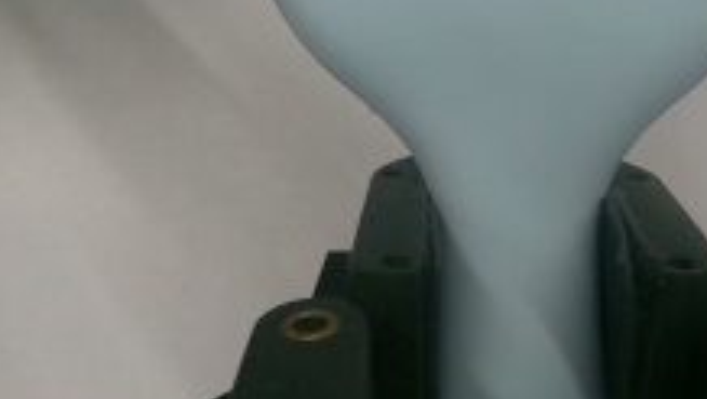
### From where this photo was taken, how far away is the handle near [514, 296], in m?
0.081

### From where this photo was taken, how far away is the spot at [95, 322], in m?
0.194

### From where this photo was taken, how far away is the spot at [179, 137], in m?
0.216

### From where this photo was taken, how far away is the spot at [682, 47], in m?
0.075

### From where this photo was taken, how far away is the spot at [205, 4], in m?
0.237

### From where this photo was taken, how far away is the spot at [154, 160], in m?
0.213

